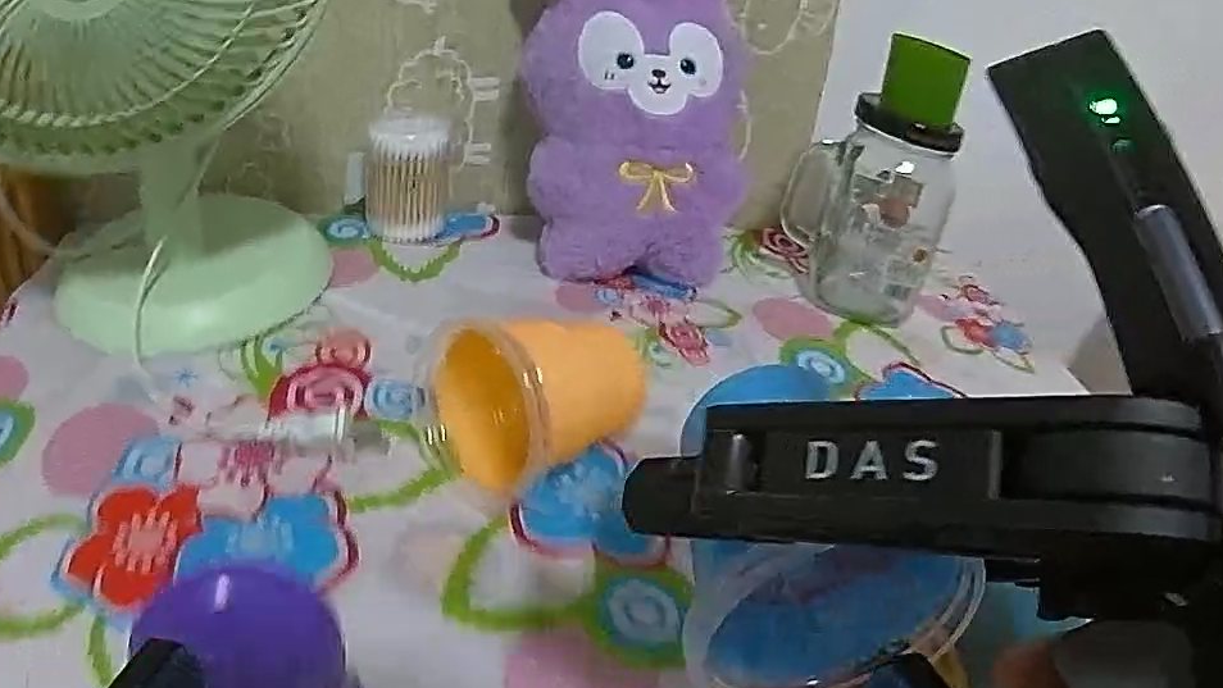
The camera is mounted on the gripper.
Q1. Quick one: is the cotton-swab jar @ <404, 149> closer to the lens than the orange cup @ <582, 368>, or farther? Format: JSON
A1. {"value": "farther"}

Q2. Is the cotton-swab jar @ <404, 149> broader than 7.7 centimetres? Format: JSON
A2. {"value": false}

Q3. Which way must the green lid @ <923, 73> move to be centred horizontally in the photo, right or left? Format: JSON
A3. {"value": "left"}

Q4. To move the orange cup @ <582, 368> onto the spot where the green lid @ <923, 73> is, which way and how far in camera left/right, up/down and forward/back? In centimeters, please. Round it. Use signs: + is right and down and forward. Format: JSON
A4. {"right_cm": 21, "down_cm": -19, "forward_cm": 8}

